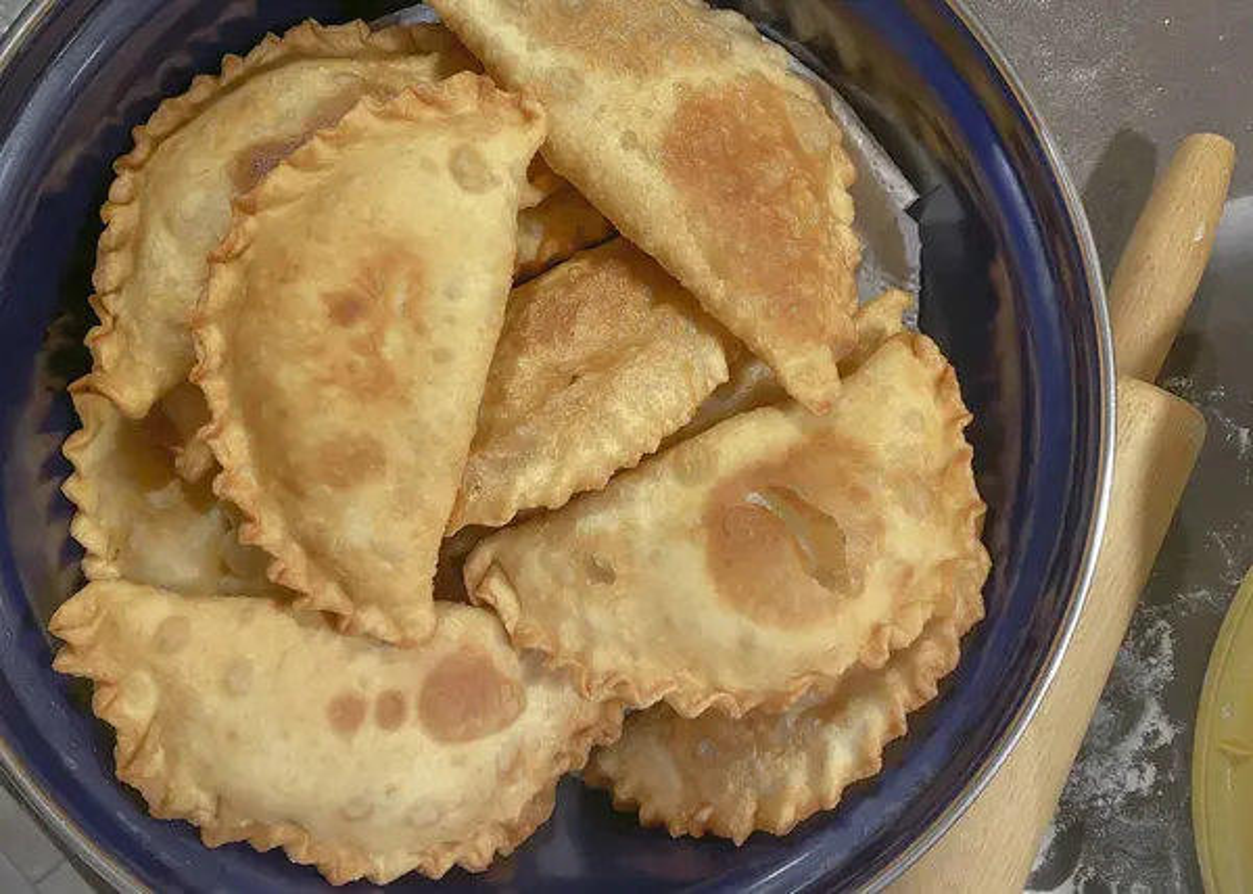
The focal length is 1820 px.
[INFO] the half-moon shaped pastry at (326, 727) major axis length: 133 mm
